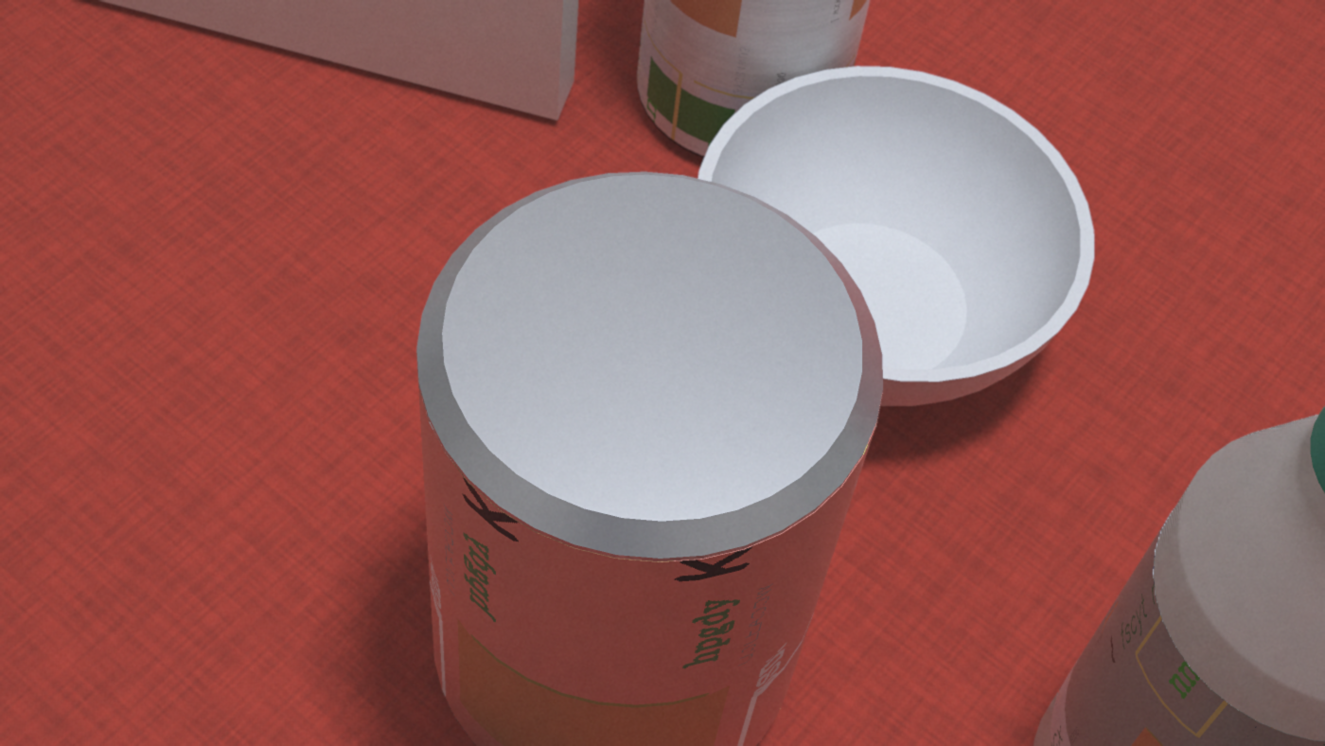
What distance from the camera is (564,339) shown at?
0.920 feet

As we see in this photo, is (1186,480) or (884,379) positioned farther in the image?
(1186,480)

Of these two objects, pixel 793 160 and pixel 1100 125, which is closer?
pixel 793 160

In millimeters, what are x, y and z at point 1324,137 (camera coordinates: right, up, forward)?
(173, 61, 470)

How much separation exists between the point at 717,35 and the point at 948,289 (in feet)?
0.266

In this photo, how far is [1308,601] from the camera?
26.8 centimetres

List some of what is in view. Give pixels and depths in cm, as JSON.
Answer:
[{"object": "bowl", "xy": [922, 216], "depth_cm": 43.4}]

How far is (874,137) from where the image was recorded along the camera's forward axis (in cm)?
43.0

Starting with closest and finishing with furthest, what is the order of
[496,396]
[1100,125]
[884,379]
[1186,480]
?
[496,396]
[884,379]
[1186,480]
[1100,125]

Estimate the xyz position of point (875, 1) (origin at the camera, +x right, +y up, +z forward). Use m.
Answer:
(0.057, 0.100, 0.485)

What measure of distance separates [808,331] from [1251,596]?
0.258ft

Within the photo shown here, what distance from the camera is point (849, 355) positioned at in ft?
0.929

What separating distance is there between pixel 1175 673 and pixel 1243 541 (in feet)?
0.101

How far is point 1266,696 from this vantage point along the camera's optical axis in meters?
0.279

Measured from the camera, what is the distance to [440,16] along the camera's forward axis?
1.408 ft

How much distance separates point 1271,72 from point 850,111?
0.132 m

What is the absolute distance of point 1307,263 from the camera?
0.445 metres

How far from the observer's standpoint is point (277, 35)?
0.450 metres
